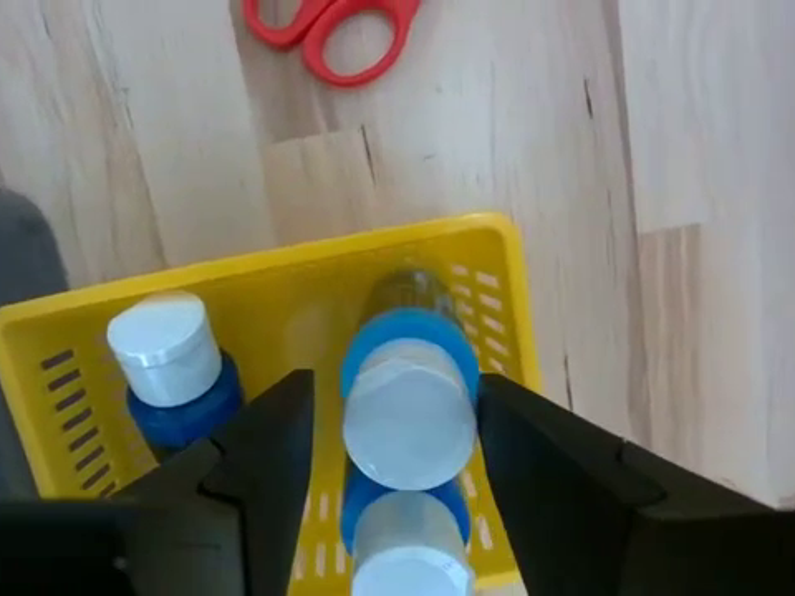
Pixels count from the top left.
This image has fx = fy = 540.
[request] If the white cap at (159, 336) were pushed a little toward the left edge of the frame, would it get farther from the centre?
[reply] yes
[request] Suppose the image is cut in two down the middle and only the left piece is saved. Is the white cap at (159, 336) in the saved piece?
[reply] yes
